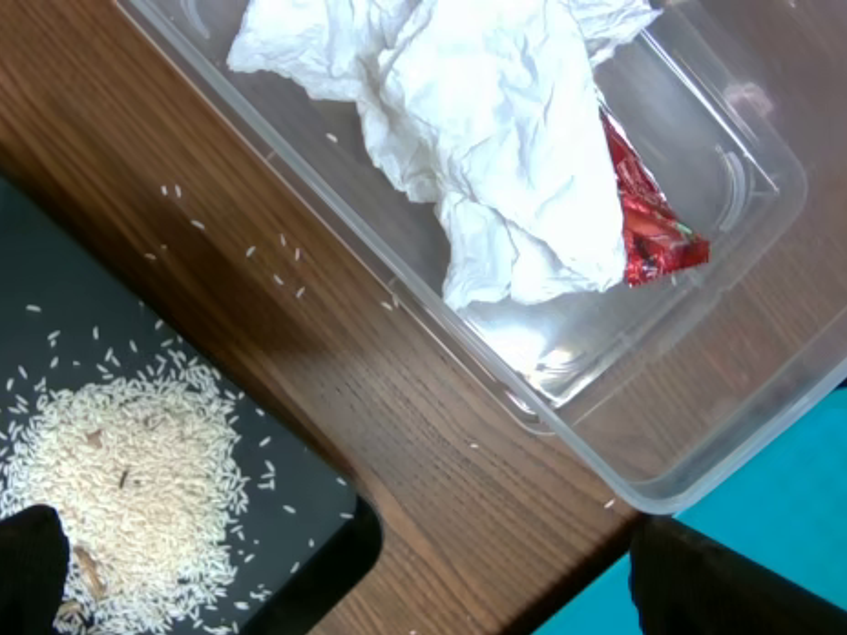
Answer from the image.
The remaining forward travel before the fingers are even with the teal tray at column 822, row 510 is 7.0 in.
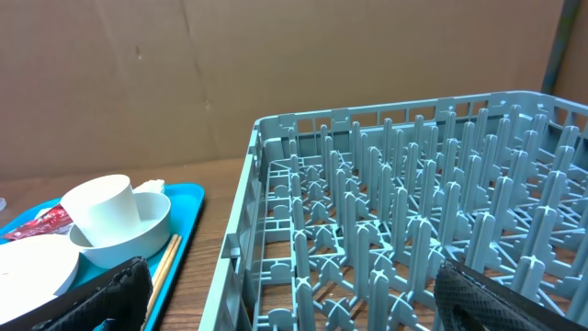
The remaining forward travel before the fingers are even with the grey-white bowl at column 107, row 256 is 7.6 in.
